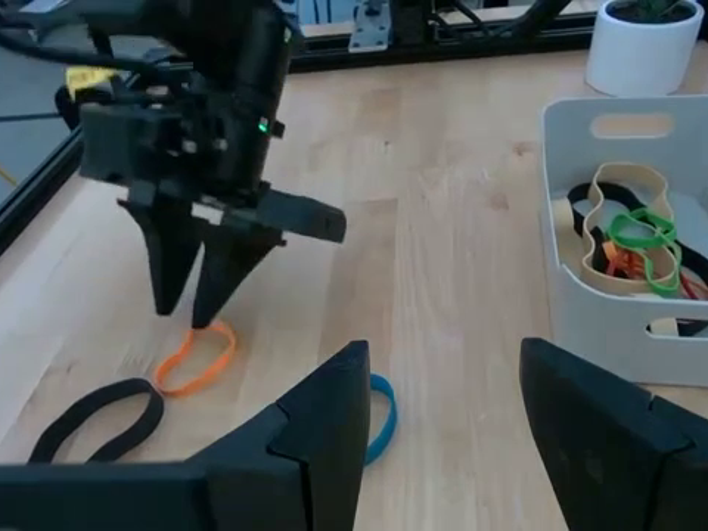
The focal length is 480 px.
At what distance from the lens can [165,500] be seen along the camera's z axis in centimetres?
3.7

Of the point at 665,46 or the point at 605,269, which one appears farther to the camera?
the point at 665,46

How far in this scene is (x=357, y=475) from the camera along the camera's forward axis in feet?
0.291

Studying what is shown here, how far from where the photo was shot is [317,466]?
2.51 inches

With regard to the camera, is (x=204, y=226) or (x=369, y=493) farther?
(x=204, y=226)

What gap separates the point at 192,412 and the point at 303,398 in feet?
0.798

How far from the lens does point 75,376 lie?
0.327m

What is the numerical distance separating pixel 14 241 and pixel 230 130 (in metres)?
0.305

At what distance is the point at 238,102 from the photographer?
266 millimetres

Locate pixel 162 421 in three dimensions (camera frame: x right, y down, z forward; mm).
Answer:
(-112, 92, 292)

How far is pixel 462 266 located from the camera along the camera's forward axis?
1.121 ft

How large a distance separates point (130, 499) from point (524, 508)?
0.232 meters

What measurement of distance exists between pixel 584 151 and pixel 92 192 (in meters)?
0.454

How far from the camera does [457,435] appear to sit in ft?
0.830

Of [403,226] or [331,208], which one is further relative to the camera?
[403,226]

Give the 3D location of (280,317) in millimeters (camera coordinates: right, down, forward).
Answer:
(-49, 36, 335)

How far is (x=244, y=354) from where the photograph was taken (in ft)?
1.044
